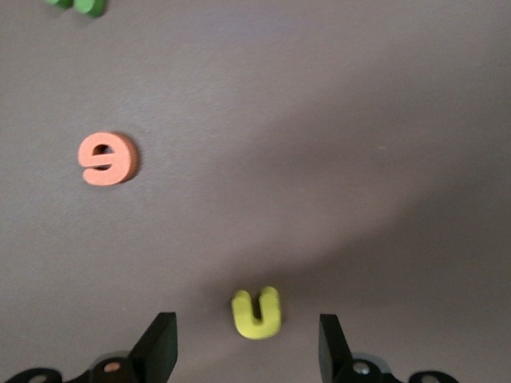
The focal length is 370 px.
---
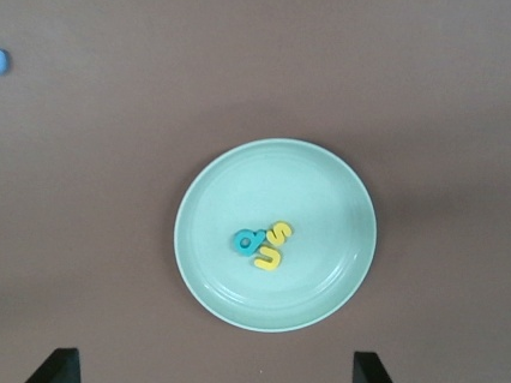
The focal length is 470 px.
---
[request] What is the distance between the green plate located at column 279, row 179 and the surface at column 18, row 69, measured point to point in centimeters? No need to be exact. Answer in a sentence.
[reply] Measured point to point, the green plate located at column 279, row 179 and the surface at column 18, row 69 are 26cm apart.
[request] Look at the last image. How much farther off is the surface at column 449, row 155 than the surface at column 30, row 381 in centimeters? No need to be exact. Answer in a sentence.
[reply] From the viewpoint, the surface at column 449, row 155 is farther than the surface at column 30, row 381 by approximately 35cm.
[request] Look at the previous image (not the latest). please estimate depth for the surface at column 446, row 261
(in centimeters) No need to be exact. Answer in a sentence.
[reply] In camera coordinates, the surface at column 446, row 261 has a depth of 18cm.
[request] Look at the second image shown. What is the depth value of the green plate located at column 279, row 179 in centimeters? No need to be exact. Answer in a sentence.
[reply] Seen from the camera, the green plate located at column 279, row 179 lies at a depth of 46cm.
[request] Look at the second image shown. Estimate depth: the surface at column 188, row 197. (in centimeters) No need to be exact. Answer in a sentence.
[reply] Looking through the camera, the surface at column 188, row 197 is about 44cm away.
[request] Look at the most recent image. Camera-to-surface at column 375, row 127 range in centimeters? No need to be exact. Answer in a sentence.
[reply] Along the camera's viewing axis, the surface at column 375, row 127 is 46cm out.
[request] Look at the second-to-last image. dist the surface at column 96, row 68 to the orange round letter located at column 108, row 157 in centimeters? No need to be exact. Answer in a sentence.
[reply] Between the surface at column 96, row 68 and the orange round letter located at column 108, row 157, the distance is 4cm.
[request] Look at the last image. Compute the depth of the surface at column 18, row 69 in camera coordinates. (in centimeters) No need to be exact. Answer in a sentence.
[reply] The scene depth at the surface at column 18, row 69 is 42cm.
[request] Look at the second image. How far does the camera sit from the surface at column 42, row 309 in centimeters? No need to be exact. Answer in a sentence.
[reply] The surface at column 42, row 309 sits 48cm from the camera.
